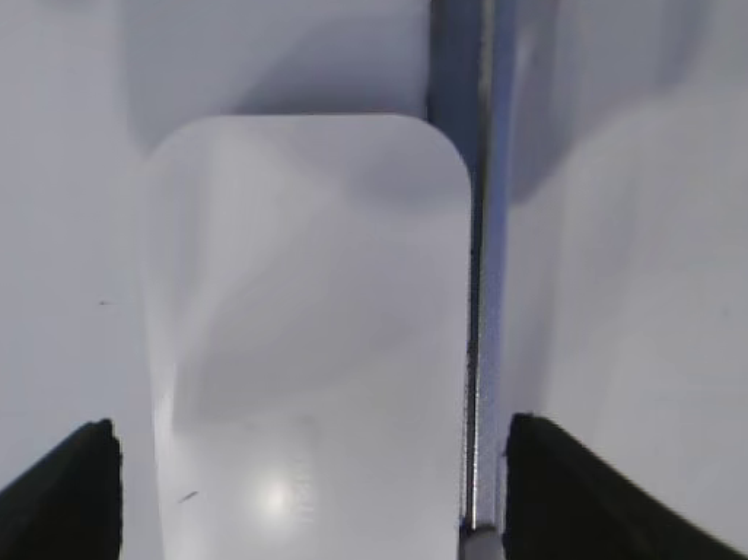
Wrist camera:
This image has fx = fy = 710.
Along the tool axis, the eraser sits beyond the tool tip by 1.0 inches.
